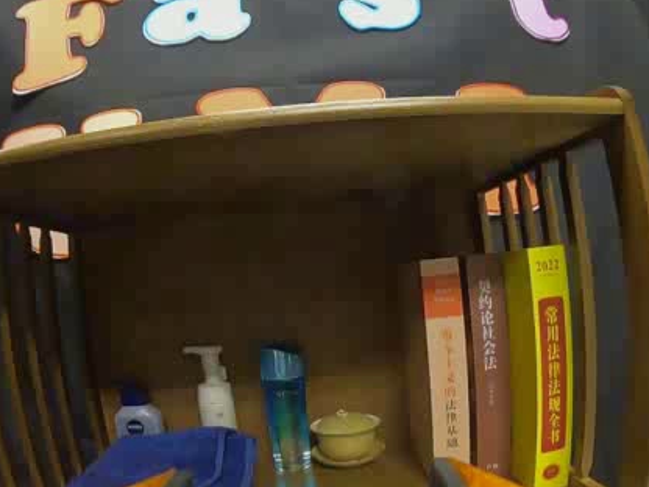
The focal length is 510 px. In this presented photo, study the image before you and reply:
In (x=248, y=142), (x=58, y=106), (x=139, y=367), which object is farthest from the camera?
(x=58, y=106)

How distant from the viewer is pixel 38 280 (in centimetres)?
52.2

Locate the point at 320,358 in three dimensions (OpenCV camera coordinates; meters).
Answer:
(-0.004, 0.171, 0.652)

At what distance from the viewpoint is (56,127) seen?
2.949 ft

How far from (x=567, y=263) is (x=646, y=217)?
0.130m

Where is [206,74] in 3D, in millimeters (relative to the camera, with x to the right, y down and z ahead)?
(-223, -379, 921)

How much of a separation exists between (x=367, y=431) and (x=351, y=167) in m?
0.349

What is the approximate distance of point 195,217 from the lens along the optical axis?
0.651 meters

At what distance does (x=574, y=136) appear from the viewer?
15.68 inches

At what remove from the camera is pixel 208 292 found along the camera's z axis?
2.141 feet

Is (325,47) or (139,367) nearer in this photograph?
(139,367)

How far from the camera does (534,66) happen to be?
953 millimetres

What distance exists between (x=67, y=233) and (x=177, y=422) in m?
0.326

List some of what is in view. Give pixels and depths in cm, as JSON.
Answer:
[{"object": "saucer", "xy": [348, 464], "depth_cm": 55.9}, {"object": "folded blue towel", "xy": [222, 464], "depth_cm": 44.6}, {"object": "blue bottle", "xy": [286, 405], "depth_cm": 58.6}, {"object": "small blue-capped jar", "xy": [138, 415], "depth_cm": 58.1}, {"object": "white pump bottle", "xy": [214, 389], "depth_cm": 60.3}]

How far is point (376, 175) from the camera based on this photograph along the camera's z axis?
0.509 m

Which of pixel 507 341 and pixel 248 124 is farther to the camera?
pixel 507 341

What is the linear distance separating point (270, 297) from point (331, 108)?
38.7 centimetres

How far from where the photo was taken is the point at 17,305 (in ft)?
1.527
